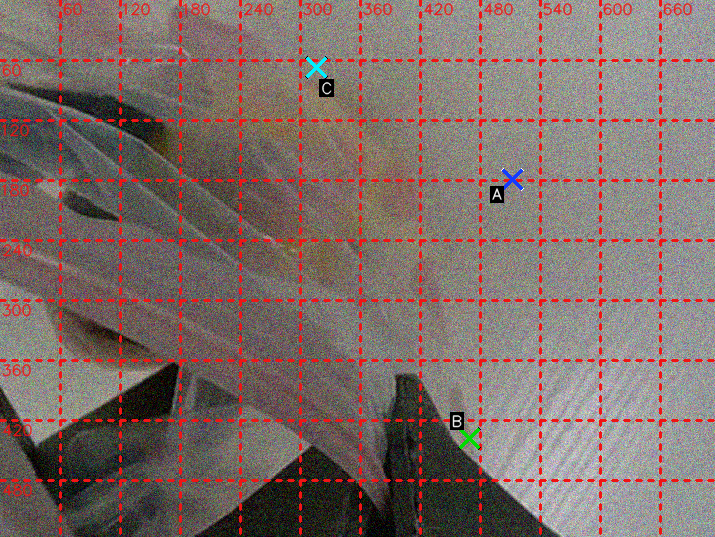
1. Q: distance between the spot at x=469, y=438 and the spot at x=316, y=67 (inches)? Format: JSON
{"answer_in": 6.3}
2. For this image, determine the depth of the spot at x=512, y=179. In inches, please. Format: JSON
{"answer_in": 12.6}
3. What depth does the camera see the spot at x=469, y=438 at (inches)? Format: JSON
{"answer_in": 12.7}
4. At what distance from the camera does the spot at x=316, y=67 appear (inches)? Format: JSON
{"answer_in": 12.8}
